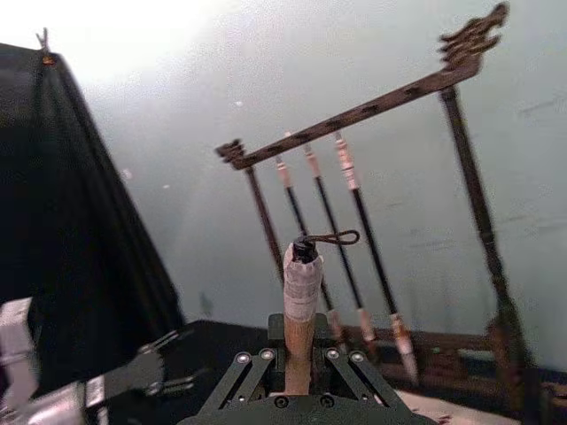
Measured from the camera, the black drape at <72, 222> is 93 centimetres away.
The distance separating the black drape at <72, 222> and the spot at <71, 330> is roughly 28 centimetres.
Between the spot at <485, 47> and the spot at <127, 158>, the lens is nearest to the spot at <485, 47>.
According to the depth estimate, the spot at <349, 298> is 57 centimetres from the camera.
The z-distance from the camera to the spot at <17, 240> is 85 centimetres.
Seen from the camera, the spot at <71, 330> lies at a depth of 89 centimetres.
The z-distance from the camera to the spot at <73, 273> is 91 centimetres.
